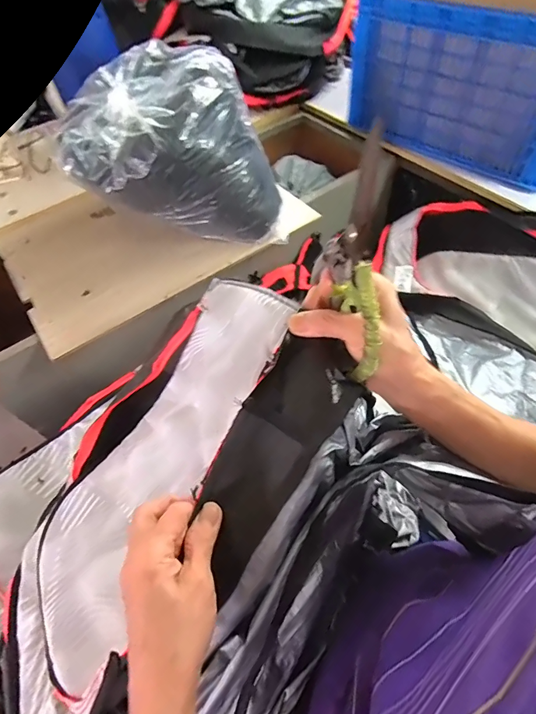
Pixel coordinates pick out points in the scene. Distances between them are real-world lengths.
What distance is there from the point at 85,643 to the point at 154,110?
2.780ft

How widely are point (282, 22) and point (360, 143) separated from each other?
397mm

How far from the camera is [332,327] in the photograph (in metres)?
0.300

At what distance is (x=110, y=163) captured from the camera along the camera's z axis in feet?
2.423

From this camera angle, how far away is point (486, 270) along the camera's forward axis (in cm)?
92.4

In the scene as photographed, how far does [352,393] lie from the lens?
0.996ft

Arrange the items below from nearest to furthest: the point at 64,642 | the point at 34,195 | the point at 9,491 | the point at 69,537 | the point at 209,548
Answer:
the point at 209,548, the point at 64,642, the point at 69,537, the point at 9,491, the point at 34,195

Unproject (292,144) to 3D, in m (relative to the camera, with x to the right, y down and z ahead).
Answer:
(0.083, -0.715, 1.308)

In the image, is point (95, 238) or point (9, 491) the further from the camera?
point (95, 238)

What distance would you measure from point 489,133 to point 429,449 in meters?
0.882

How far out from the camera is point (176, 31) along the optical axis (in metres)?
1.124

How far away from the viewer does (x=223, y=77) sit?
2.467 feet

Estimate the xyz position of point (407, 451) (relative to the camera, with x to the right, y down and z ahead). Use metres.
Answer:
(0.125, 0.085, 0.348)

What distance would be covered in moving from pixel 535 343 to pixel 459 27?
0.674 m

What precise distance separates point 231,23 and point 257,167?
60.6 centimetres

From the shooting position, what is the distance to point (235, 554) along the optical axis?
0.288 m

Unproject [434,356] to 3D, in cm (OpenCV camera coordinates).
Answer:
(35.0, -0.1, 81.5)

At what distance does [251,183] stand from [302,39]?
636mm

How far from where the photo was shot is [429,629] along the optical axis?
0.801ft

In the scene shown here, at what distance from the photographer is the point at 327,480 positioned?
32.9cm

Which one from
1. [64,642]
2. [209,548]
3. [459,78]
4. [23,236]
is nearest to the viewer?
[209,548]

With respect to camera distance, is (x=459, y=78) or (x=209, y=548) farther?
(x=459, y=78)

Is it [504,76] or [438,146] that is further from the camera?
[438,146]
